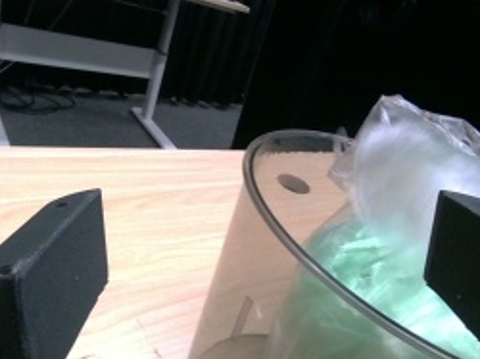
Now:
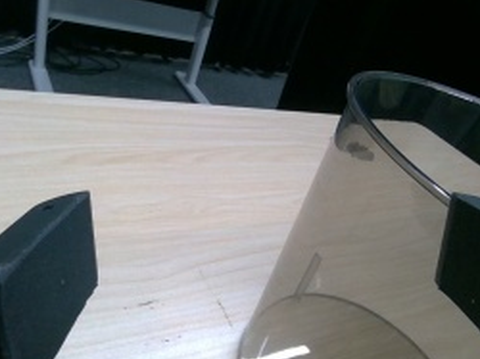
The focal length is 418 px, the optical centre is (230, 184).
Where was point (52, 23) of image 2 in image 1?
[3, 64]
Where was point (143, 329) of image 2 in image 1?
out of view
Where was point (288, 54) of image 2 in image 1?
[243, 87]
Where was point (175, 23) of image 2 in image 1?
[129, 61]
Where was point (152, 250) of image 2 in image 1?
hidden
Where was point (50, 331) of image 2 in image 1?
on the gripper
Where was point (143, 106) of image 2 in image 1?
[85, 154]
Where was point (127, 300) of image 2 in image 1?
hidden
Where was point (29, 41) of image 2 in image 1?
out of view
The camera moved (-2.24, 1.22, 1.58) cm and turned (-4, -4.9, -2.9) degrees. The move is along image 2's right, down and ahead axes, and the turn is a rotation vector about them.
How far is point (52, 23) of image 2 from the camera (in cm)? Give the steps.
Same point in image 1: (3, 64)
Lens distortion: small
Without the rotation = (3, 64) rotated by (4, 4.9, 2.9) degrees = (50, 27)
Shift in y = 27 − 23 = 4 px, too small to triangulate
Depth by eye ≈ 211.2 cm
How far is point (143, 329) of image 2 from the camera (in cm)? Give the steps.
Same point in image 1: out of view, so can't triangulate
Depth by eye ≈ 22.8 cm
